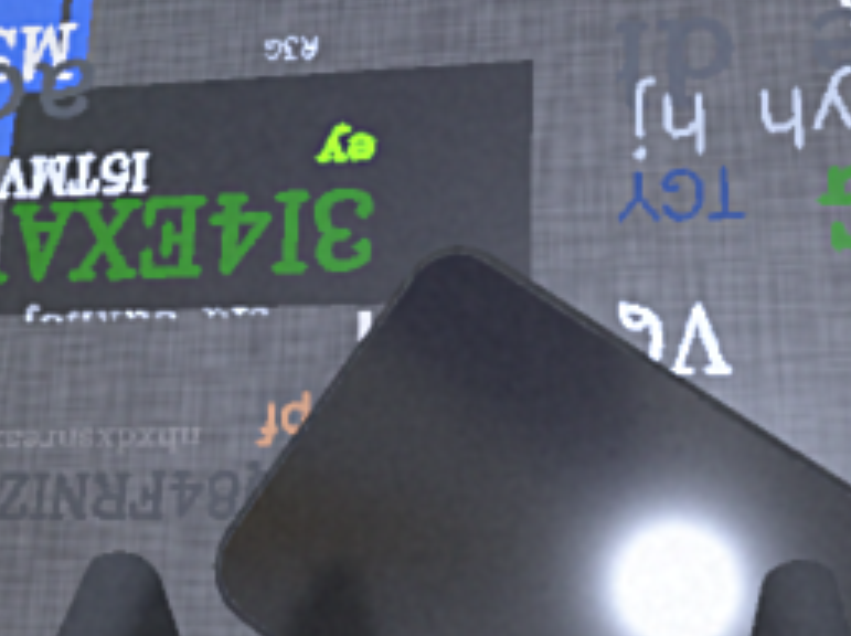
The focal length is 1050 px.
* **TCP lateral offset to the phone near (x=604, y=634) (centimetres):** right 2.0
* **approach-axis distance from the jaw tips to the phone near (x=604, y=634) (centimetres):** 1.5
